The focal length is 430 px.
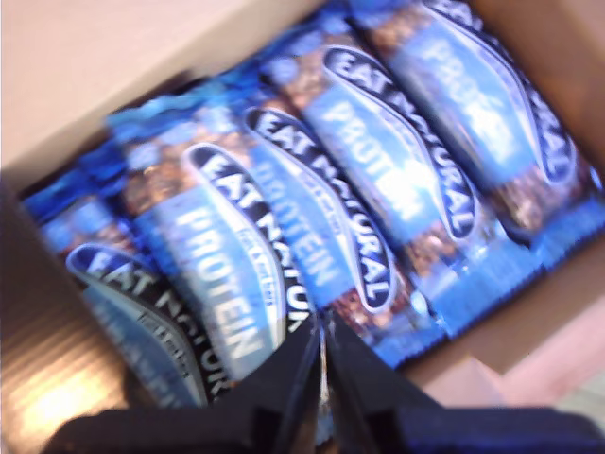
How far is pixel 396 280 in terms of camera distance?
167mm

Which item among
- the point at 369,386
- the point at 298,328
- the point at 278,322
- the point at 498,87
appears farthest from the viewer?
the point at 498,87

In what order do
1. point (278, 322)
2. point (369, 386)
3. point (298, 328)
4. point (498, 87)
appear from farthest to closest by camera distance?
point (498, 87), point (278, 322), point (298, 328), point (369, 386)

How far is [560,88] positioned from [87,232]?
0.614 ft

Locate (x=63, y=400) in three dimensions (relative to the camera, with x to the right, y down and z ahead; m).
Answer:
(-0.076, 0.052, 0.133)

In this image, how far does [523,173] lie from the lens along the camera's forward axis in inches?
6.63

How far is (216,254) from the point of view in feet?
0.479

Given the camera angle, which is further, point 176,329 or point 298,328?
point 176,329

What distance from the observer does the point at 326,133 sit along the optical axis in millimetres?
170

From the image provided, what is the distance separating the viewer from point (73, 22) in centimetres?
12.4

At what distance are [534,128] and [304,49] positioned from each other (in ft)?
0.311

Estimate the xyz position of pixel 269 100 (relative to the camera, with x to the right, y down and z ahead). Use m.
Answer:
(-0.016, -0.052, 0.171)

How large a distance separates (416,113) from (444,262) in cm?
6.1

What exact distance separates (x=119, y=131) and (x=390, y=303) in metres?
0.117

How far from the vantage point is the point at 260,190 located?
154 mm

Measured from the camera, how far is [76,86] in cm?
13.0

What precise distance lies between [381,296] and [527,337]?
0.054 m

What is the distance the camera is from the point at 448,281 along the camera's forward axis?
6.86 inches

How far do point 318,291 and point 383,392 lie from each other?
0.082m

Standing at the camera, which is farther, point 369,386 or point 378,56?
point 378,56

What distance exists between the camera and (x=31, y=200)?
15.2 cm

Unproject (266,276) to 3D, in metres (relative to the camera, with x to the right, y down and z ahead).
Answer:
(-0.015, 0.015, 0.147)

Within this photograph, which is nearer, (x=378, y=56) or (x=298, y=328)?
(x=298, y=328)
